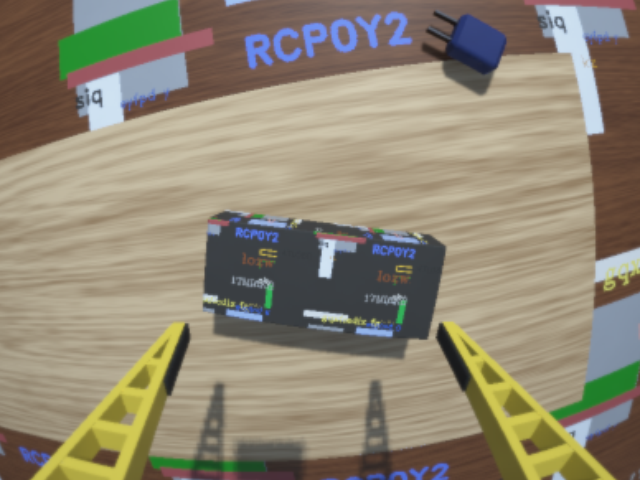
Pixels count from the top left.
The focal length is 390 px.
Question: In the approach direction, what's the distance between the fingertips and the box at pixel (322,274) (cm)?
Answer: 5.9 cm

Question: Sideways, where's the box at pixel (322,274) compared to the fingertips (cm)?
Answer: Right by 0.7 cm

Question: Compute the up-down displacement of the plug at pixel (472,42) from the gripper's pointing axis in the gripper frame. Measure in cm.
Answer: Up by 11.2 cm

